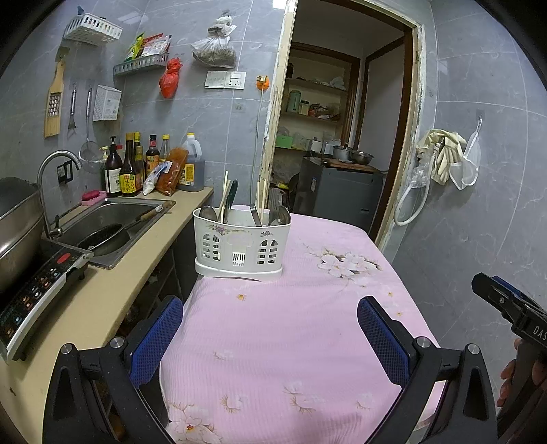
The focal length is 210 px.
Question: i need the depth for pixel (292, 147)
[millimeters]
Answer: approx. 1993 millimeters

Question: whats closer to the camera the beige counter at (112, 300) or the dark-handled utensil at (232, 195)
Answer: the beige counter

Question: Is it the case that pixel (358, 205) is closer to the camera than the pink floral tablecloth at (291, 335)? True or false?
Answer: false

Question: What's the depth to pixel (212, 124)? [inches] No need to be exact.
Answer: approx. 31 inches

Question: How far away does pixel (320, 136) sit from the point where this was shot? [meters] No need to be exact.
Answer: approx. 2.05 meters

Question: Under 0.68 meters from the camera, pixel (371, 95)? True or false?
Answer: false

